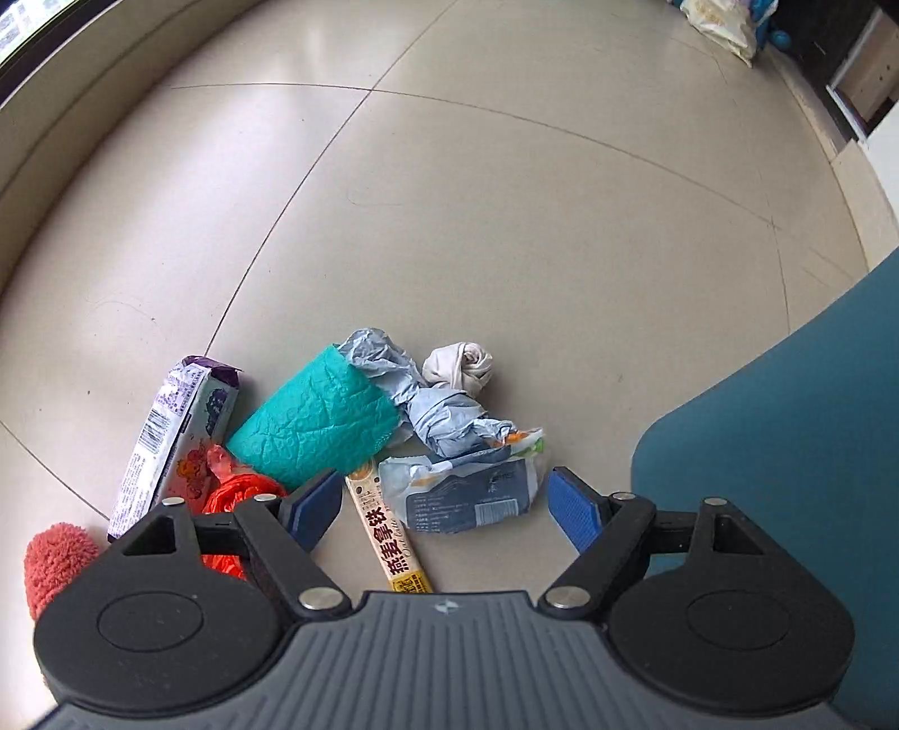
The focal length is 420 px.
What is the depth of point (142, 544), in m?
0.069
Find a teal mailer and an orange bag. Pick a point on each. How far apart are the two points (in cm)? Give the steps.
Teal mailer: at (326, 419), depth ≈ 28.4 cm
Orange bag: at (241, 482), depth ≈ 27.0 cm
Difference in the image plane ≈ 7.9 cm
Depth difference = 28.4 − 27.0 = 1.4 cm
Distance = √(difference in the image plane² + depth difference²) = √(7.9² + 1.4²) = 8.0 cm
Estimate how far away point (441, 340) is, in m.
0.354
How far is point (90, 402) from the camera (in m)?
0.314
